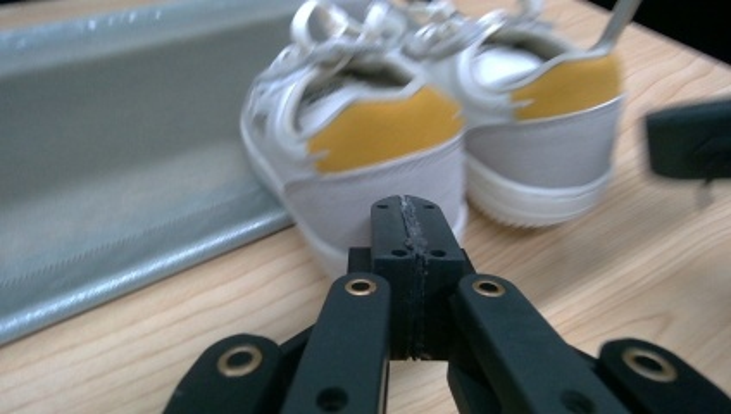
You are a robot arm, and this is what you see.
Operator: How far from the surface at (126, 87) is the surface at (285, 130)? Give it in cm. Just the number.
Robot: 20.9
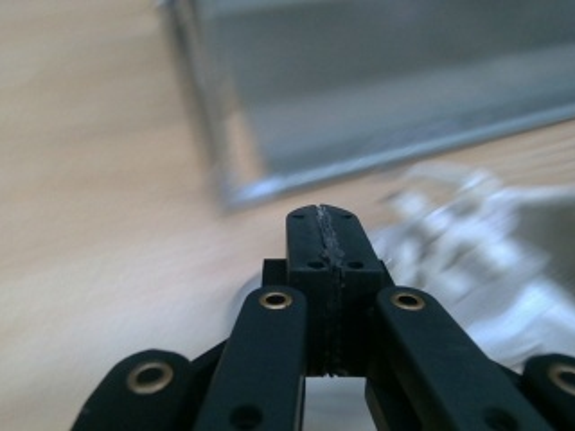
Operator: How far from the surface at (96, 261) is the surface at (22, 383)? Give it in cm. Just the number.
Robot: 5.8
